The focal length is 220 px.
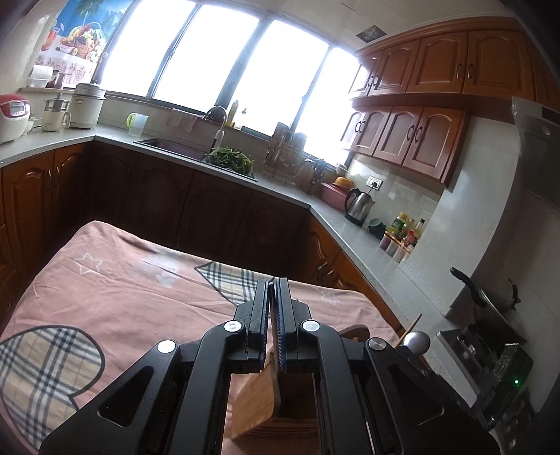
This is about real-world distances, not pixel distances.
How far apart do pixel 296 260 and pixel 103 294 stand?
1.068m

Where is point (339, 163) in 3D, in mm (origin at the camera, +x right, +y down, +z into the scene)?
(676, -640, 1940)

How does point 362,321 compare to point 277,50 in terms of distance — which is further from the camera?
point 277,50

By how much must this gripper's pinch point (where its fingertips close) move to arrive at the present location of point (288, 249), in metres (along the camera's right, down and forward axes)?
(0.119, 0.093, 1.241)

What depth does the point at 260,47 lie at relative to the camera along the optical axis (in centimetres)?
140.1

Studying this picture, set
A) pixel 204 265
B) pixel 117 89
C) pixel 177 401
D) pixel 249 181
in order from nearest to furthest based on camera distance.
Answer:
pixel 177 401 < pixel 204 265 < pixel 249 181 < pixel 117 89

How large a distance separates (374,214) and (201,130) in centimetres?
143.2

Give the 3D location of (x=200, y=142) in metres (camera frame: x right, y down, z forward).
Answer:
(-0.525, -0.656, 1.486)

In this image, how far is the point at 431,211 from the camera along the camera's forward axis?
995 millimetres

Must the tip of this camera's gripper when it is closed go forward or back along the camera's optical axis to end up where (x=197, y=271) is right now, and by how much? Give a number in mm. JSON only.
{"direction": "forward", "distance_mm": 294}

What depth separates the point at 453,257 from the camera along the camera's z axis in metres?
0.631

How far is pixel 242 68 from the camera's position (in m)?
1.461

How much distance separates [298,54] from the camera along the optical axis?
4.836 ft

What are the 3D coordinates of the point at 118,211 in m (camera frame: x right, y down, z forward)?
(-0.916, -0.112, 1.081)

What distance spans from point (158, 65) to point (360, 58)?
5.860ft

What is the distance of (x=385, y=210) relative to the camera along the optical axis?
136.3cm

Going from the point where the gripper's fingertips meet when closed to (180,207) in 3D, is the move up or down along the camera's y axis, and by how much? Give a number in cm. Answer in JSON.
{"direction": "up", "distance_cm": 16.0}

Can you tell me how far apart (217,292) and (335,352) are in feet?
1.192

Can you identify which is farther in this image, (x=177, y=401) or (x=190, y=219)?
(x=190, y=219)

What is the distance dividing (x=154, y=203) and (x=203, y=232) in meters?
0.342

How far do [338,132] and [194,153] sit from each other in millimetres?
1234

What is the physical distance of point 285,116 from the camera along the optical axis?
171.2cm

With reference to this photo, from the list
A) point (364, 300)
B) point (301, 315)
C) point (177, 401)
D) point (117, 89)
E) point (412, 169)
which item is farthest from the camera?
point (117, 89)

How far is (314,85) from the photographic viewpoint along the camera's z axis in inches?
63.46

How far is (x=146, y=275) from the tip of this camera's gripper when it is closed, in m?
0.316

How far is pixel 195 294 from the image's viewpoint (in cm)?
36.4

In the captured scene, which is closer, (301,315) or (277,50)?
(301,315)
